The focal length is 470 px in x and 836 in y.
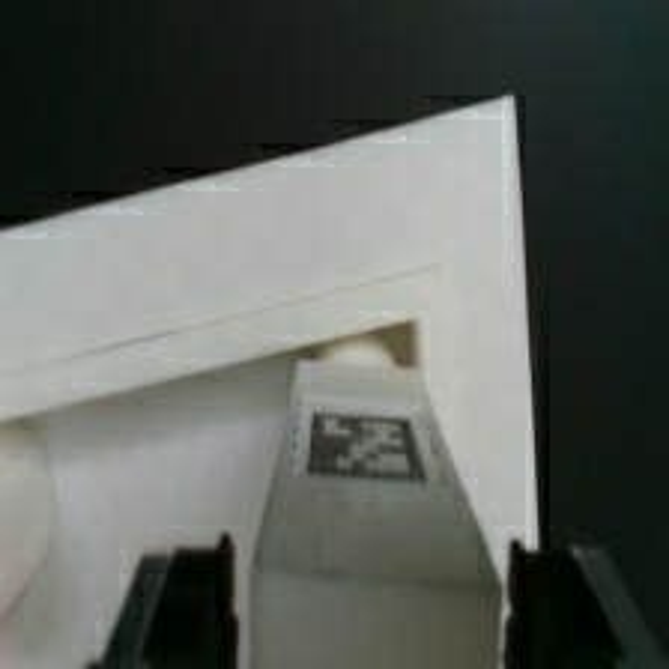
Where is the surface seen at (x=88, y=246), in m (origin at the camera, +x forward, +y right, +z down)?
(0.116, -0.062, -0.011)

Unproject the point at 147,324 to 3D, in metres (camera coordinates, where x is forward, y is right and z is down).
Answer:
(0.117, -0.048, -0.001)

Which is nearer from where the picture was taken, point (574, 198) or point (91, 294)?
point (91, 294)

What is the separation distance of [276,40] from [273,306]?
0.164 feet

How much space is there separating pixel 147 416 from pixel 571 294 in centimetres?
13.2

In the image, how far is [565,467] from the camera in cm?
15.0

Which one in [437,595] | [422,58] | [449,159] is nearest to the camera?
[437,595]

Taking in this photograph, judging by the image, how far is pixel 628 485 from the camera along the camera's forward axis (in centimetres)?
15.0

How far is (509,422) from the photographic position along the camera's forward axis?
119 mm

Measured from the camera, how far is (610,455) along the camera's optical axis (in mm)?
149

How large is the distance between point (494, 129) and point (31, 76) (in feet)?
0.436

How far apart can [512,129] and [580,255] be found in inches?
1.80

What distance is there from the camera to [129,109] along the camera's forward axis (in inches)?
5.57

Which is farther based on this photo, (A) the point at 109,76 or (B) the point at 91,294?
(A) the point at 109,76

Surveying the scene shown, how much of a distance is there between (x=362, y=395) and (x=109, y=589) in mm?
101

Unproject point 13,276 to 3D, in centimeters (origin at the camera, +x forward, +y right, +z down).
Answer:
(11.8, -8.1, -0.7)

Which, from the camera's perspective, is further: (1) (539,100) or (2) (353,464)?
(1) (539,100)

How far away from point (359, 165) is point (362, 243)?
0.011 m

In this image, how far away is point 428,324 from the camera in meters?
0.117

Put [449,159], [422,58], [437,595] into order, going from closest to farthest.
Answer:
[437,595] < [449,159] < [422,58]

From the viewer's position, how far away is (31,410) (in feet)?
0.394

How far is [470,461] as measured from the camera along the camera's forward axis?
0.394 feet

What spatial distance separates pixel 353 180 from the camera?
11.4 centimetres
